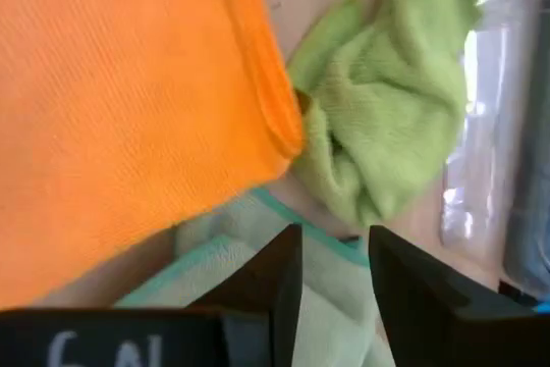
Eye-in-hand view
The left/right gap between the gripper fingers and the lime green towel at (x=386, y=113) measures 3.2 cm right.
The Euclidean distance from the gripper fingertips to the pale sage green towel at (x=229, y=256) is 7.2 cm.
From the hand camera's perspective, the lime green towel at (x=386, y=113) is offset from the gripper centerline by 2.7 cm up.
To be level with the lime green towel at (x=386, y=113), the gripper must still advance 9.2 cm.
